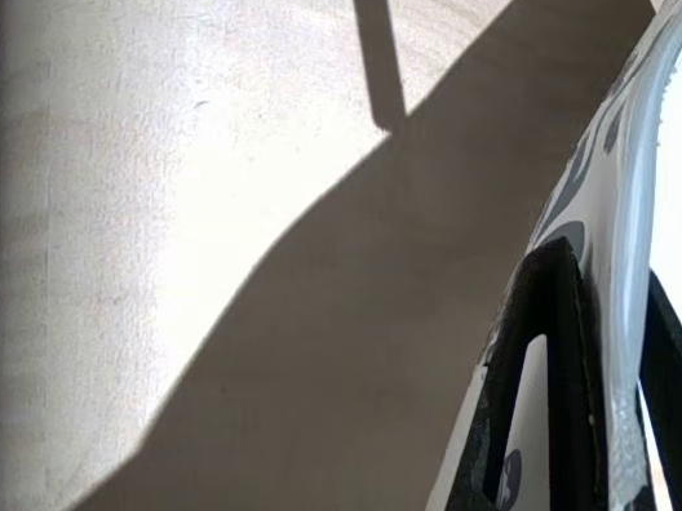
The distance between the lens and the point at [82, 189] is 19 cm.
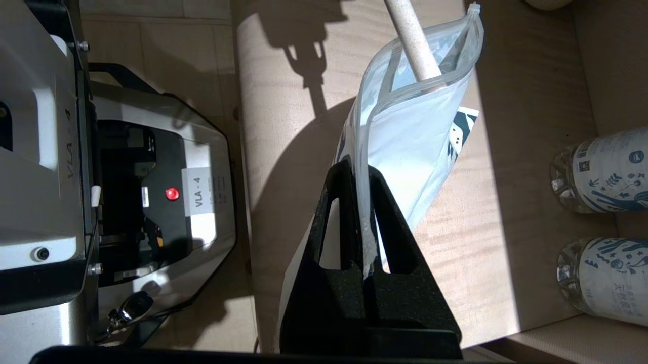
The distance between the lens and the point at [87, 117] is 32 cm.
